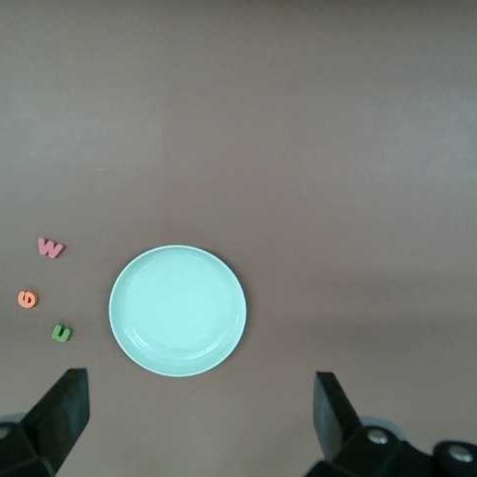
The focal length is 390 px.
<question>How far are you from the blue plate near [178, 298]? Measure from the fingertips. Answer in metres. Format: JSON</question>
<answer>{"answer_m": 0.417}</answer>
